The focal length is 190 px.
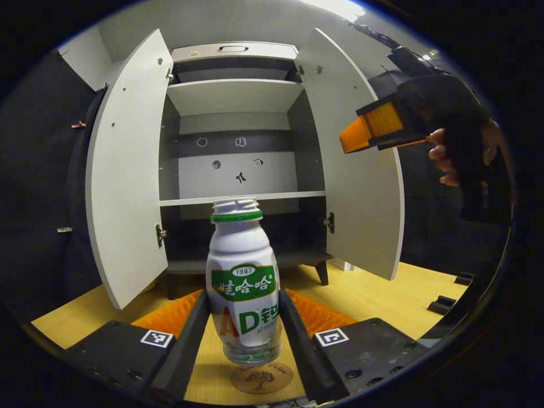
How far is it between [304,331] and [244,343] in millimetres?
68

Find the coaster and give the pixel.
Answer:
(260,377)

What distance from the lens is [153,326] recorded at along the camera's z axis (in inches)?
2.80

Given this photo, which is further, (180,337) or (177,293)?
(177,293)

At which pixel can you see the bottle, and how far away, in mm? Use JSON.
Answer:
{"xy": [243, 283], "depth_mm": 109}

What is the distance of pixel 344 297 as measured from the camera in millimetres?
339

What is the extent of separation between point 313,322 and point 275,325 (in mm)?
46

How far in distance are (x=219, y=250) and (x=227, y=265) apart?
0.013 meters

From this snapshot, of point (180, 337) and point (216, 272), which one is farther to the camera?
point (216, 272)

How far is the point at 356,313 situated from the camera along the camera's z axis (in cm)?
27.5

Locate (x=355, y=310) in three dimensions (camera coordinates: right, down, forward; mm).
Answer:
(183, 241, 283)

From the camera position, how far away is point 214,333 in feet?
0.737

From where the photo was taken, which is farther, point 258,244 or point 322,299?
point 322,299

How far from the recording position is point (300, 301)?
0.123m

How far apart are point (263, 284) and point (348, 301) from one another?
1.069 ft

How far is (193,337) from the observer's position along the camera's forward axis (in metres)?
0.078

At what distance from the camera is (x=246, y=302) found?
4.30 inches

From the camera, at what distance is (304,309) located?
11.0cm

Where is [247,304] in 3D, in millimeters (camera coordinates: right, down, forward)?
(-14, 80, 109)
